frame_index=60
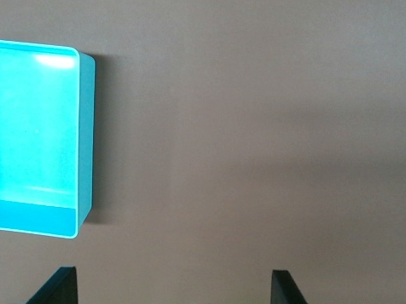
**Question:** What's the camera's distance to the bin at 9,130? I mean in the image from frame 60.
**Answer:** It's 62.9 centimeters away.

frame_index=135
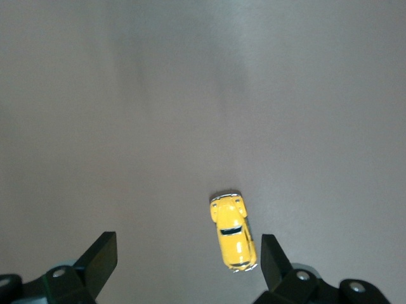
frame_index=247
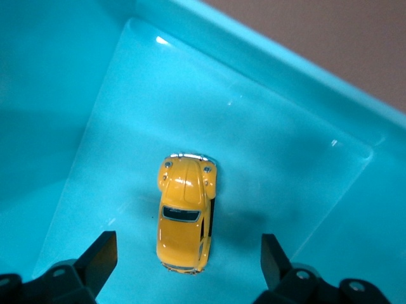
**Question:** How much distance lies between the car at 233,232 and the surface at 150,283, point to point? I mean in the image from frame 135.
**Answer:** Roughly 17.2 centimeters.

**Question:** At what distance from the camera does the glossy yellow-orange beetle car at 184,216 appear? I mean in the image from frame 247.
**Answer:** It's 19.1 centimeters away.

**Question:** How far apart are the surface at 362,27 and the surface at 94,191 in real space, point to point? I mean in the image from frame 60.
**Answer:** Just about 57.7 centimeters.

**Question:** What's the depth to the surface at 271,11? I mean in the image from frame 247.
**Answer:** 17.8 centimeters from the camera.

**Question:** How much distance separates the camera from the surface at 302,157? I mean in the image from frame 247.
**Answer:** Estimated at 20.1 centimeters.

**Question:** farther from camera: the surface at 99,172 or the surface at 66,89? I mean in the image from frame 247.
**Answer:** The surface at 99,172 is further away.

